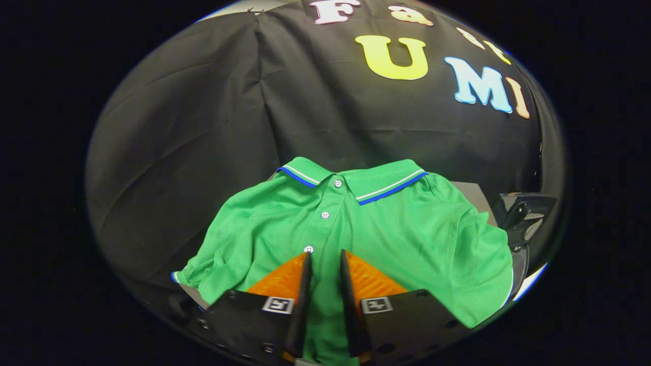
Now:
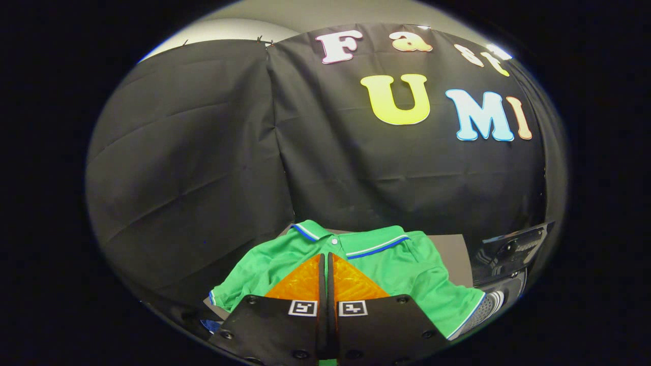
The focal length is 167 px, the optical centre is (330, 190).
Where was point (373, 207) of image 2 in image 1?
[366, 159]
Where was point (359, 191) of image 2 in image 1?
[350, 144]
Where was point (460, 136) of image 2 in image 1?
[458, 97]
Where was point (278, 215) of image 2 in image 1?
[263, 169]
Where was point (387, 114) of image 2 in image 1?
[382, 68]
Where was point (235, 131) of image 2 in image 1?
[217, 86]
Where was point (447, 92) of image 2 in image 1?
[446, 58]
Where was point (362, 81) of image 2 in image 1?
[357, 39]
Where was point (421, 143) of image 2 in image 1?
[418, 97]
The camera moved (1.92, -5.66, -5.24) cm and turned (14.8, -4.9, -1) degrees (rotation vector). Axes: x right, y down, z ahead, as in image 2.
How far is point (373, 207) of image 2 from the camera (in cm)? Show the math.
Match in image 1: (366, 159)
Lens distortion: small
Without the rotation = (366, 159) rotated by (-14.8, 4.9, 1) degrees = (381, 203)
Shift in x = 381 − 373 = 8 px, too small to triangulate
Depth by eye ≈ 86.5 cm
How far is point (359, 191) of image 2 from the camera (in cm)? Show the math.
Match in image 1: (350, 144)
Lens distortion: too large to triangulate
Depth by eye ≈ 85.3 cm
